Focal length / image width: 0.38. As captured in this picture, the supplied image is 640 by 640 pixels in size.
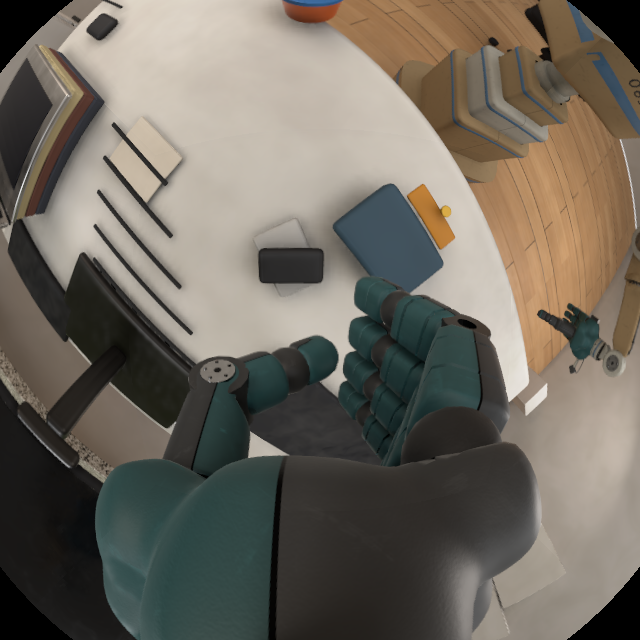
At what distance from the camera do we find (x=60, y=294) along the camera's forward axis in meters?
0.301

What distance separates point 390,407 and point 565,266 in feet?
7.115

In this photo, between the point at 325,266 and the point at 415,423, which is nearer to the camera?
the point at 415,423

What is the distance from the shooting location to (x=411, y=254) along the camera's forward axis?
0.298 meters

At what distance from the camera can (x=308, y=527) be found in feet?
0.066

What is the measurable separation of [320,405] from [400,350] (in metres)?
0.350

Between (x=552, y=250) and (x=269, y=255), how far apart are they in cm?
192.1

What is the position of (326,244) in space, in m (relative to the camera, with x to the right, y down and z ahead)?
(0.009, -0.108, 0.338)

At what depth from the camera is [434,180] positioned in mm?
302

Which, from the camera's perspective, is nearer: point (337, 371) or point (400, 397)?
point (400, 397)

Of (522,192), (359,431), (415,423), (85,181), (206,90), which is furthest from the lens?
(522,192)

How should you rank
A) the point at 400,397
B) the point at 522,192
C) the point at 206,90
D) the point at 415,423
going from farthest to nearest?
1. the point at 522,192
2. the point at 206,90
3. the point at 400,397
4. the point at 415,423

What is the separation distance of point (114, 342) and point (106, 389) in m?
0.777

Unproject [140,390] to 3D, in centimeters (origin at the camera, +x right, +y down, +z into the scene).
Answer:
(-38.3, 15.0, 40.7)

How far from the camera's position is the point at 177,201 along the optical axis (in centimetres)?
28.9

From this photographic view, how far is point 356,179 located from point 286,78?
0.638 ft

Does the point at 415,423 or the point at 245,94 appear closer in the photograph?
the point at 415,423

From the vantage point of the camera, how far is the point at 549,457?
3.466 feet

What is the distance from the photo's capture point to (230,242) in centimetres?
32.5

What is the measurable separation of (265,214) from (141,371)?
381 mm

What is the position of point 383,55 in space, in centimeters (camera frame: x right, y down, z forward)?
(30.6, -127.5, 64.0)

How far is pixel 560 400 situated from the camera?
1.268 m

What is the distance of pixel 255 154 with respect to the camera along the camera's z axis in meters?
0.275
